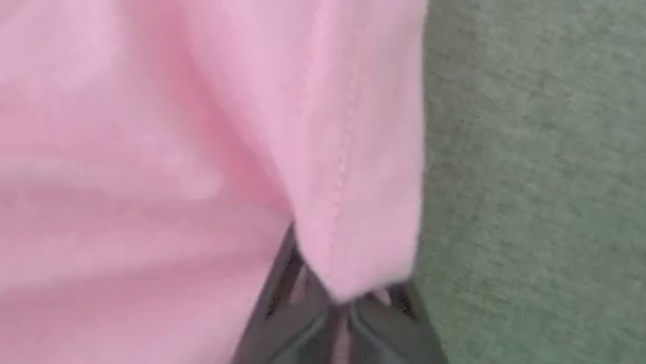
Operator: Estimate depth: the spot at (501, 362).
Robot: 11 centimeters.
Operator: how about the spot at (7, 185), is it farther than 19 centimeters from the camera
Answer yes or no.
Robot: No.
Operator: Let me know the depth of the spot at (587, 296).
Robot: 11 centimeters.
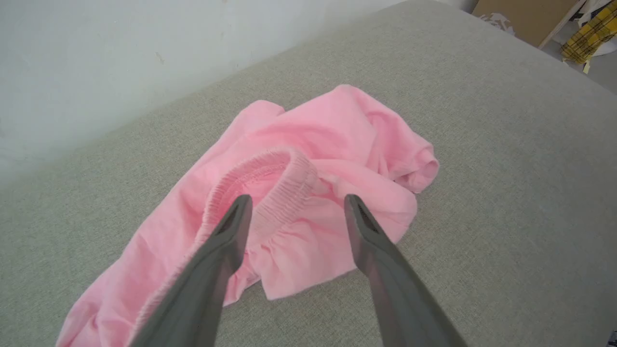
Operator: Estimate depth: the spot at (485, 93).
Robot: 32 centimeters.
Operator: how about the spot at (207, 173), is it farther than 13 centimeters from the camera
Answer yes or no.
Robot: Yes.
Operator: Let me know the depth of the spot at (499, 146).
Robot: 26 centimeters.
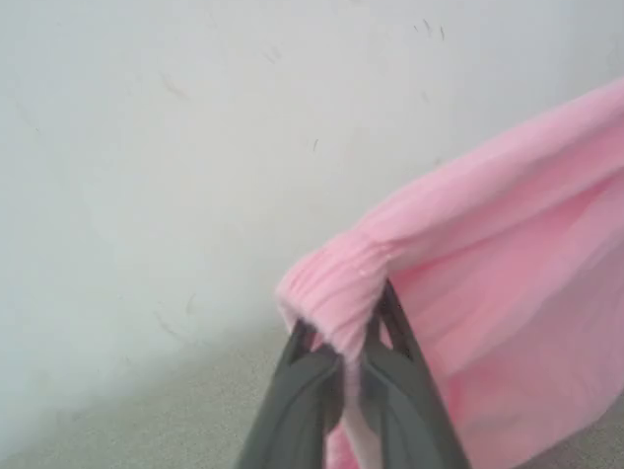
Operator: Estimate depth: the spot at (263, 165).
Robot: 54 centimeters.
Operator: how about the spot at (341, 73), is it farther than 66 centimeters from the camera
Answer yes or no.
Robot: No.
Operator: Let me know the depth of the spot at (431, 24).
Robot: 51 centimeters.
